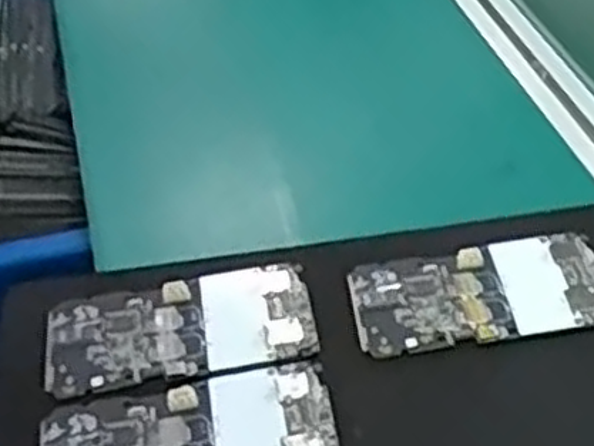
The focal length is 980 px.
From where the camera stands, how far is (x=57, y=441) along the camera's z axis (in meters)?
0.454

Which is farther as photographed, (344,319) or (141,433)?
(344,319)

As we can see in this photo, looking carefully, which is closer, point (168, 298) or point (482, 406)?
point (482, 406)

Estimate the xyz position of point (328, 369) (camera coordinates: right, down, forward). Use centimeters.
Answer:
(1.5, 7.2, 47.8)

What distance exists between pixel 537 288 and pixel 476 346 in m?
0.050

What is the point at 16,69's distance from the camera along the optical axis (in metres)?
0.923

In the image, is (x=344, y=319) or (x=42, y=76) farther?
(x=42, y=76)

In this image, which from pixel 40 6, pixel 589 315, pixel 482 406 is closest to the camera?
pixel 482 406

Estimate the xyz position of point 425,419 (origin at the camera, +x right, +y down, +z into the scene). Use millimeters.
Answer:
(59, 90, 442)

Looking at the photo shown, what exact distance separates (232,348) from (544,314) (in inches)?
6.25

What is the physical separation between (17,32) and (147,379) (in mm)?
561

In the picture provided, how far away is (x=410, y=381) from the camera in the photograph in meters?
0.469

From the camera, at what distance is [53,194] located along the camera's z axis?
30.29 inches

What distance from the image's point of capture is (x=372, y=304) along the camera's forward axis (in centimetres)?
50.5

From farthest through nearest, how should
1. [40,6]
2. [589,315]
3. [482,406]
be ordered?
[40,6] > [589,315] > [482,406]

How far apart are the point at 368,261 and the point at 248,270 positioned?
0.065 metres

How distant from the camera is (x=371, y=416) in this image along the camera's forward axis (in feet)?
1.485

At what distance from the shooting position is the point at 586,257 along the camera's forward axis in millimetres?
512

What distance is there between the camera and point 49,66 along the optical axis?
973 mm

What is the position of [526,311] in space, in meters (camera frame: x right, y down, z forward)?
(0.117, 0.045, 0.489)

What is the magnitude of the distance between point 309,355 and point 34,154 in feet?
1.395

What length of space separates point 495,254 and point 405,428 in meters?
0.128

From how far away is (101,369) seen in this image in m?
0.487
